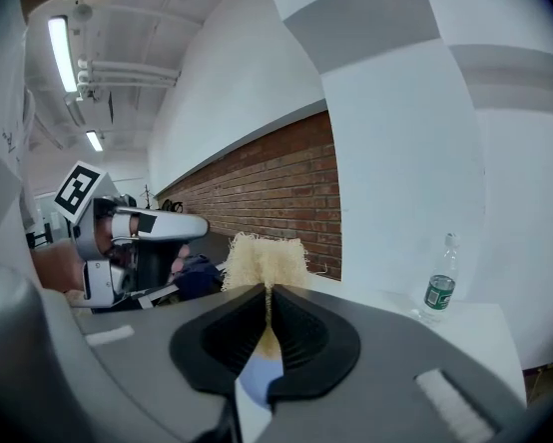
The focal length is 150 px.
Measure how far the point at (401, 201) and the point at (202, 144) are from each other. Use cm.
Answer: 128.7 cm
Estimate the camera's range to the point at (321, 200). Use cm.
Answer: 69.0 cm
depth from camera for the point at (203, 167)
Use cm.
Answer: 133.6 cm
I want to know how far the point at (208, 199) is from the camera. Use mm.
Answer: 1435 mm
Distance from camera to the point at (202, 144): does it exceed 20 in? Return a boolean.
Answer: true
